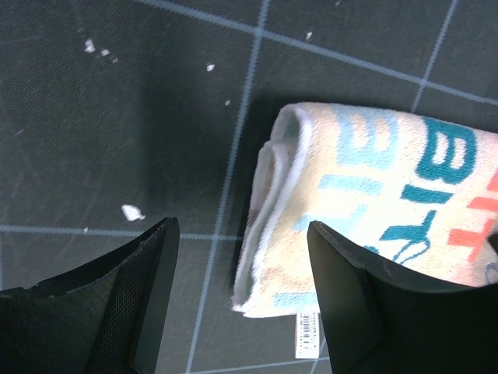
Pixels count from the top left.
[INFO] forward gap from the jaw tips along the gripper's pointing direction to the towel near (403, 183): 2.7 centimetres.
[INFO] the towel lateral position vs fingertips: Right: 8.8 centimetres.
